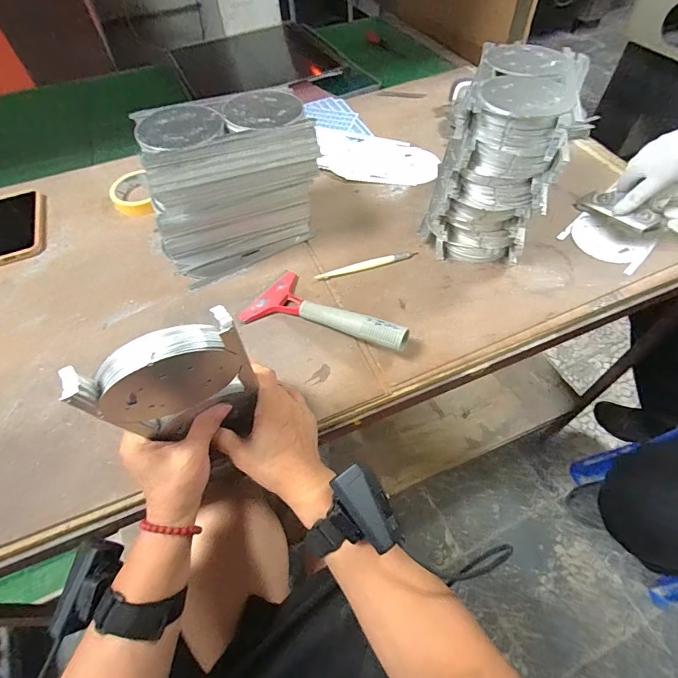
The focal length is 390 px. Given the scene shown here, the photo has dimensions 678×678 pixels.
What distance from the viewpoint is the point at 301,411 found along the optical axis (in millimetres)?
384

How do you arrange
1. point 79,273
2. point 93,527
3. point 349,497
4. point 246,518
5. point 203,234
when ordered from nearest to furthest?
1. point 349,497
2. point 93,527
3. point 246,518
4. point 203,234
5. point 79,273

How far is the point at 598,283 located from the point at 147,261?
0.630 meters

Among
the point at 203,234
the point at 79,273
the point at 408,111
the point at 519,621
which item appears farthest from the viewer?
the point at 519,621

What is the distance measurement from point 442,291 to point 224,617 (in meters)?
0.453

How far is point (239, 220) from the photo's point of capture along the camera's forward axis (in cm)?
51.7

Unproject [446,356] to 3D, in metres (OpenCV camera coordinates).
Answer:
(0.126, 0.020, 0.458)

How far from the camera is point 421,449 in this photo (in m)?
0.912

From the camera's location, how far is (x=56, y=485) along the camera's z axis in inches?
15.38

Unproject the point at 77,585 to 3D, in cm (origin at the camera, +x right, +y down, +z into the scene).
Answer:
(-22.4, 21.2, 33.4)

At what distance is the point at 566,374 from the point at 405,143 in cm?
98.1

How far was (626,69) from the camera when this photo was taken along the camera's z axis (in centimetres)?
150.9

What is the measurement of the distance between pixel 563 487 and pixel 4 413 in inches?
48.45

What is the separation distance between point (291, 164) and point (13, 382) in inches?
16.64

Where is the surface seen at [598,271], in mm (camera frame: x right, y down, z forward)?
(347, -90, 521)

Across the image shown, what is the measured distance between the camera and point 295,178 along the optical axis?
1.638ft

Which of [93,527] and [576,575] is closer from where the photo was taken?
[93,527]

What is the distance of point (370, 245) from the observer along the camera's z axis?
575 millimetres

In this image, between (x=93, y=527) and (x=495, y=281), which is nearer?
(x=93, y=527)

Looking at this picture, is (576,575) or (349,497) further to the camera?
(576,575)

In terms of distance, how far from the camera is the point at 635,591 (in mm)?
938

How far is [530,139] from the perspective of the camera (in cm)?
40.2

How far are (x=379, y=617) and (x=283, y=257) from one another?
17.32 inches
